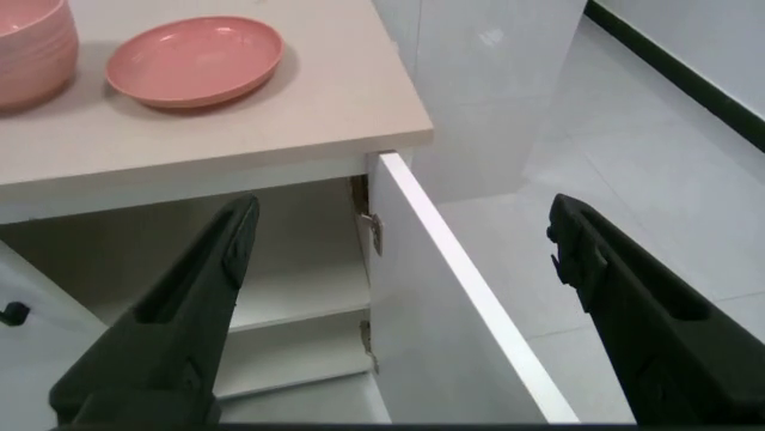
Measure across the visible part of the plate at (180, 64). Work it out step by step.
True size ≈ 16.6 cm
Opposite edges: (106, 77), (283, 48)
Size in pixels = √((283 - 106)² + (77 - 48)²) = 179 px
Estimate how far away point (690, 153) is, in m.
1.40
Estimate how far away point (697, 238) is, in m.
1.19
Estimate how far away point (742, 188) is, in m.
1.31
